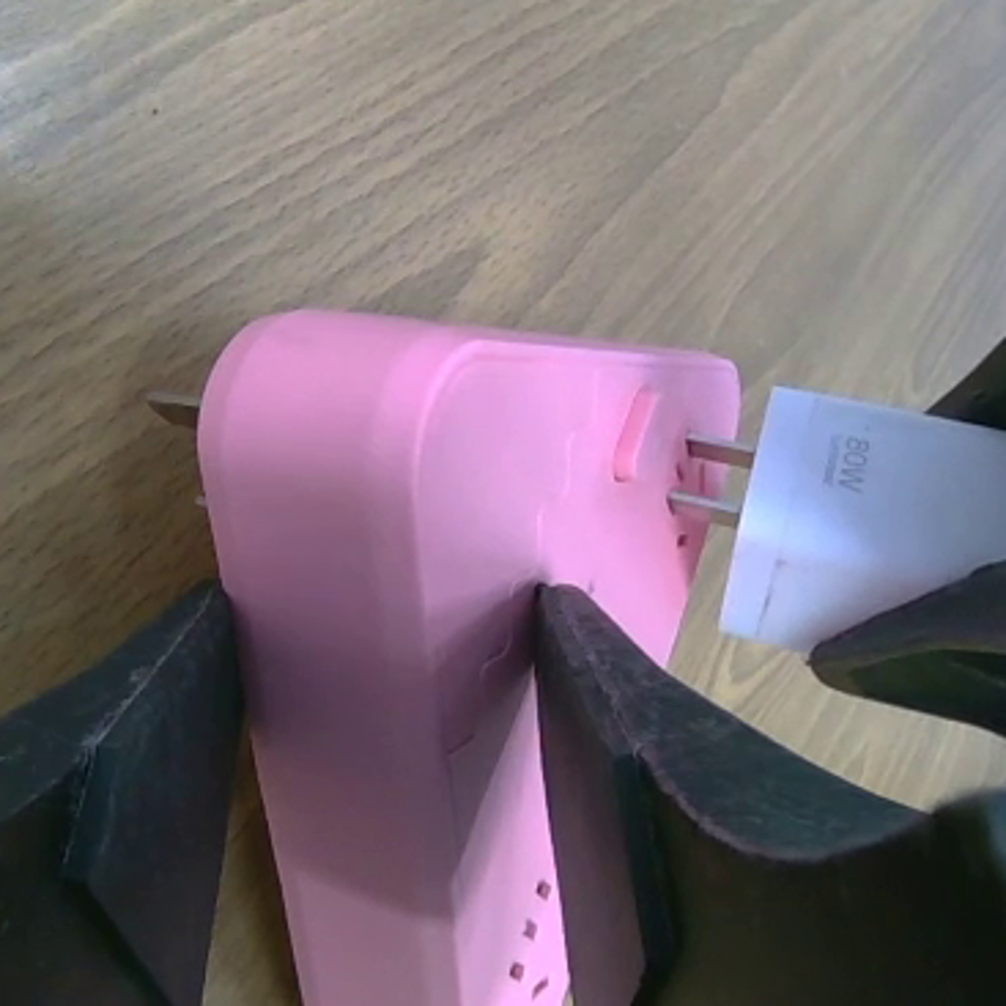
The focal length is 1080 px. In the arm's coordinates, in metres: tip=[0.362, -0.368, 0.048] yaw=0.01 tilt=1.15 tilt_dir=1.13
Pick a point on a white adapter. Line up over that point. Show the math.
White adapter: pixel (878, 503)
Where the gripper would land: (390, 600)
Error right in the picture ≈ 0.070 m
Error up in the picture ≈ 0.014 m
Picture right, in the arm's axes = (cos(yaw), sin(yaw)) = (cos(0.01), sin(0.01)) = (1.000, 0.010)
Picture up, in the arm's axes = (-sin(yaw), cos(yaw)) = (-0.010, 1.000)
Move = error right × picture right + error up × picture up = 0.070 × (1.000, 0.010) + 0.014 × (-0.010, 1.000) = (0.070, 0.015) m
Target = tip + move = (0.362, -0.368) + (0.070, 0.015) = (0.432, -0.353) m
Length of the move = √(0.070² + 0.015²) = 0.072 m
Already lined up (within 0.02 m)? 0.072 ≥ 0.02, so no
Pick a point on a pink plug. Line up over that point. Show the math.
Pink plug: pixel (409, 475)
Where the gripper would land: (390, 600)
Error right in the picture ≈ -0.022 m
Error up in the picture ≈ 0.015 m
Picture right, in the arm's axes = (cos(yaw), sin(yaw)) = (cos(0.01), sin(0.01)) = (1.000, 0.010)
Picture up, in the arm's axes = (-sin(yaw), cos(yaw)) = (-0.010, 1.000)
Move = error right × picture right + error up × picture up = -0.022 × (1.000, 0.010) + 0.015 × (-0.010, 1.000) = (-0.022, 0.015) m
Target = tip + move = (0.362, -0.368) + (-0.022, 0.015) = (0.340, -0.353) m
Length of the move = √((-0.022)² + 0.015²) = 0.027 m
Already lined up (within 0.02 m)? 0.027 ≥ 0.02, so no
